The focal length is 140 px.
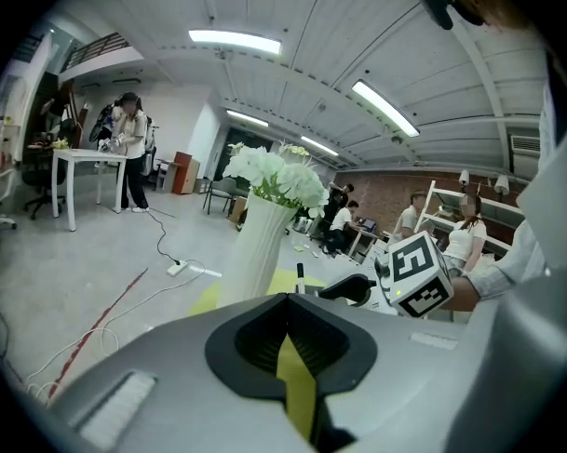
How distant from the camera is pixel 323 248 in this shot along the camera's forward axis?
9.608 ft

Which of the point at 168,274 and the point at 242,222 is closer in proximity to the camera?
the point at 168,274

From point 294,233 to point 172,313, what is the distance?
302.5 centimetres

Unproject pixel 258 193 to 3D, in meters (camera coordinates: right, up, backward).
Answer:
(-0.034, 0.045, -0.188)

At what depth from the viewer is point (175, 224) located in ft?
5.402

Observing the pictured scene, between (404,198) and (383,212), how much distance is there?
2.032 ft

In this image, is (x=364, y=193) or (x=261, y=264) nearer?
(x=261, y=264)

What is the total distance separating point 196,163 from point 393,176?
4.999 meters

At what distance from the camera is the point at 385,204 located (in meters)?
3.000

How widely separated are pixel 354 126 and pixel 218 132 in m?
4.075

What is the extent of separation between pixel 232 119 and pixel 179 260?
4.766 meters

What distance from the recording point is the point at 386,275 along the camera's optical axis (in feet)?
0.538

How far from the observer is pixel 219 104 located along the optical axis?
2.936 metres

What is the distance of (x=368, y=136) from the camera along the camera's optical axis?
2.669 metres

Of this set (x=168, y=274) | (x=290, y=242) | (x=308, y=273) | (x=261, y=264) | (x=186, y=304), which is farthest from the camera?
(x=290, y=242)

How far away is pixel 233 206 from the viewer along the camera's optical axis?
2757mm

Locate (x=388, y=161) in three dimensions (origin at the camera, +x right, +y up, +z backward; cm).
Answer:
(296.3, 185.0, -321.5)

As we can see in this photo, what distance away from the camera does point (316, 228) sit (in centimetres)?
337.7

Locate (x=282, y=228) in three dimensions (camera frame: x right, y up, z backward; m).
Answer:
(-0.001, -0.003, -0.218)

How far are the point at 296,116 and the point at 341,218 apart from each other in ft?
9.331

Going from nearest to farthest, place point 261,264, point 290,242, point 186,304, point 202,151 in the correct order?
1. point 261,264
2. point 186,304
3. point 290,242
4. point 202,151

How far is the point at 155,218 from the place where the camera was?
5.079ft
